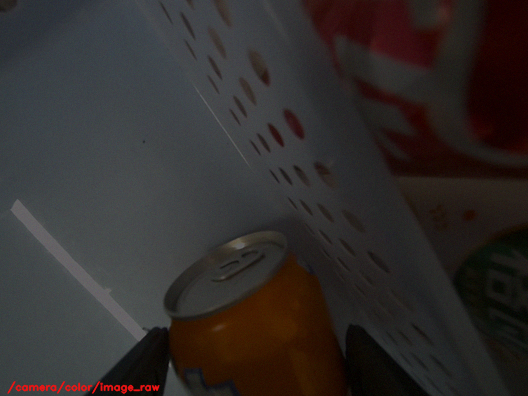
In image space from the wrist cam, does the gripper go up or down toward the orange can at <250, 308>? Up
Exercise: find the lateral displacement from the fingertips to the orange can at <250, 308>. Left 3 mm
